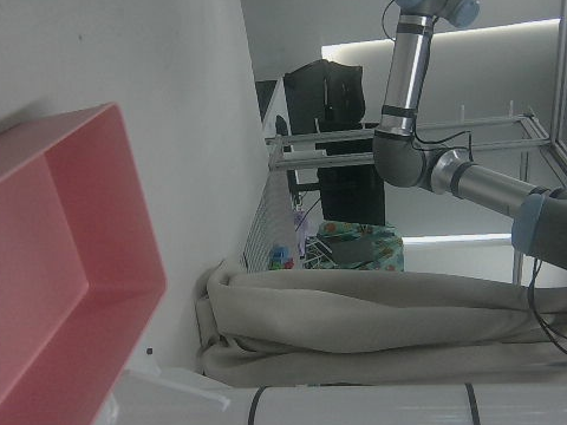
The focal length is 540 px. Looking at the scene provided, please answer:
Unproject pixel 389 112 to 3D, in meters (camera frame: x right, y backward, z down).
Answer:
(0.250, -1.281, -0.236)

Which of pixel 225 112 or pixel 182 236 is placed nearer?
pixel 182 236

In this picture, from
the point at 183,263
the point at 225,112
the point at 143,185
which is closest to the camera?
the point at 143,185

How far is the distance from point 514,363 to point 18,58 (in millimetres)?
932

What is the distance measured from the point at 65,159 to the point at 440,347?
765 mm

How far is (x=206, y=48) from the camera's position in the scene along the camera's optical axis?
4.108 feet

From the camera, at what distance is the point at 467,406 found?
64.6 cm

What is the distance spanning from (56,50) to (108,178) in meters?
0.18

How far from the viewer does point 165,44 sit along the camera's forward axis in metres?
1.00

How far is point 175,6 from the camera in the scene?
1.06m

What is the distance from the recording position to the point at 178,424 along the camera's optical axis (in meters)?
0.69

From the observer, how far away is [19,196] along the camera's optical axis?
0.57m

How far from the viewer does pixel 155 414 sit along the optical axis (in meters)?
0.70

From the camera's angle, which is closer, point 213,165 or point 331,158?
point 213,165

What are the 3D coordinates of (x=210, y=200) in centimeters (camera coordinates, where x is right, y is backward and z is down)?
(-16.2, -121.0, -2.8)

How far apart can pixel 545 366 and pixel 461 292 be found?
7.69 inches

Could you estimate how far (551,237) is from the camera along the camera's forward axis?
961 millimetres

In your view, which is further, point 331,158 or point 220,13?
point 331,158

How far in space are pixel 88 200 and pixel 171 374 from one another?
0.33m

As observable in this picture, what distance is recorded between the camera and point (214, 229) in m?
1.23

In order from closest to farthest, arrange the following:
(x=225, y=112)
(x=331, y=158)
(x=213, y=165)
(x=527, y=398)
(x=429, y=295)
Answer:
(x=527, y=398) → (x=429, y=295) → (x=213, y=165) → (x=225, y=112) → (x=331, y=158)

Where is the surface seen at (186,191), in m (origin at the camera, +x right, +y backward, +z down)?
(-0.190, -1.060, -0.040)

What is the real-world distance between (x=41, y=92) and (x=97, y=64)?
0.484 ft
